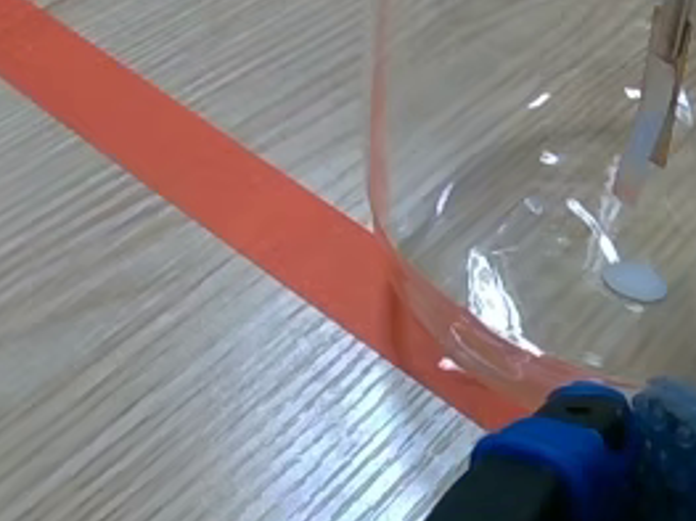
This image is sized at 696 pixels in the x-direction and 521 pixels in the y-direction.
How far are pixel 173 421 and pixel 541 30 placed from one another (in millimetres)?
121

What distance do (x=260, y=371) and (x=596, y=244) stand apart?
66mm

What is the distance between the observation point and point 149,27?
25.0cm

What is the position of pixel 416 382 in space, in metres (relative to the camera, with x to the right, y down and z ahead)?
(0.012, 0.021, 0.178)

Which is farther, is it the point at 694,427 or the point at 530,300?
the point at 530,300

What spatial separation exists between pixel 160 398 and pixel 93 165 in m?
0.060

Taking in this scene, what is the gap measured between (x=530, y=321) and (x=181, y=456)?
63 mm

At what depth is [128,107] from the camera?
23.2 cm

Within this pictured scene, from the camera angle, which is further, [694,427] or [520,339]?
[520,339]

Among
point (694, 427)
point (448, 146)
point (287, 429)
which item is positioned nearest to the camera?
point (694, 427)

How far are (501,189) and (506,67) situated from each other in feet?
0.118

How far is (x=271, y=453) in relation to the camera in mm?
171

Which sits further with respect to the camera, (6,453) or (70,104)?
(70,104)

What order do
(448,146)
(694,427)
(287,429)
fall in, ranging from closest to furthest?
(694,427) < (287,429) < (448,146)

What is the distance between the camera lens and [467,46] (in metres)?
0.235

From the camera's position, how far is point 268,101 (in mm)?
230

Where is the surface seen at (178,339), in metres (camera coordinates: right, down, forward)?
(-0.029, 0.014, 0.189)

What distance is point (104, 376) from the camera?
185 millimetres

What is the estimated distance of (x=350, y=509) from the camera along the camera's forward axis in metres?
0.163

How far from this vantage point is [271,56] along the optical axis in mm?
240

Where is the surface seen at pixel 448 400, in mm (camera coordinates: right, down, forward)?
(17, 24, 174)

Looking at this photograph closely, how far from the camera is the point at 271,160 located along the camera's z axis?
21.8cm
